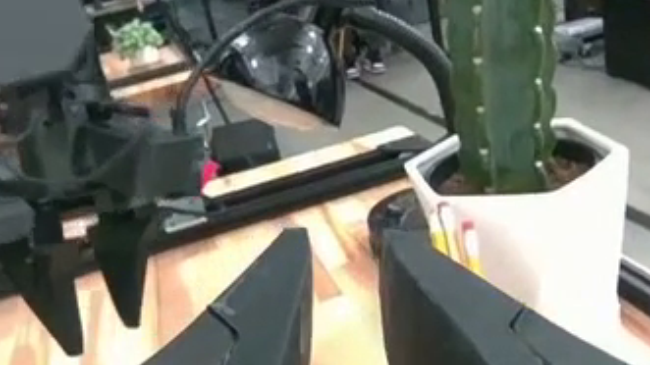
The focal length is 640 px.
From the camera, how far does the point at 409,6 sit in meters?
4.760

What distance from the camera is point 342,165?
0.822 m

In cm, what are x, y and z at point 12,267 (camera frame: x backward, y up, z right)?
(-35.0, -4.7, -17.4)

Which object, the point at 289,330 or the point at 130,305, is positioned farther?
the point at 130,305

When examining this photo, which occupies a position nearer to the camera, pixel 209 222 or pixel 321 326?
pixel 321 326

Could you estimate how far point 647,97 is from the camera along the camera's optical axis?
3290 millimetres

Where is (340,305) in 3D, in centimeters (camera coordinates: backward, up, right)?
(-56.2, -10.6, 1.3)

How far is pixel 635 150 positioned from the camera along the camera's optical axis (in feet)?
8.947

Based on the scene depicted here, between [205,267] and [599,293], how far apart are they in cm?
39.3

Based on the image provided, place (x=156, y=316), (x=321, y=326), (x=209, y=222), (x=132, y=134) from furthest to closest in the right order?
(x=209, y=222) > (x=156, y=316) > (x=321, y=326) > (x=132, y=134)

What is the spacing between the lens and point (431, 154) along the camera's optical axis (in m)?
0.479

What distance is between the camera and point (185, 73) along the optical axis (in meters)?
1.778

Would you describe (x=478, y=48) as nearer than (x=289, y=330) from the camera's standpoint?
No

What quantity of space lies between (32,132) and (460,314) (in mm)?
322

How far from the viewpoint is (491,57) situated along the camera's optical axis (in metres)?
0.386

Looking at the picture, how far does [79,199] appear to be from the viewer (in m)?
0.371

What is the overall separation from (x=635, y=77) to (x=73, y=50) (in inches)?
143.96

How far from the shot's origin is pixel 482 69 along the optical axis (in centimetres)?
39.0

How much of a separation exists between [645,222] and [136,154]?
218.0cm

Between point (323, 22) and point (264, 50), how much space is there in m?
0.056

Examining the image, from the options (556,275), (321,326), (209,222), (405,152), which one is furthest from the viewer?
(405,152)

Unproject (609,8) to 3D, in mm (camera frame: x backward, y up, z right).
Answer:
(-3531, 958, 1560)
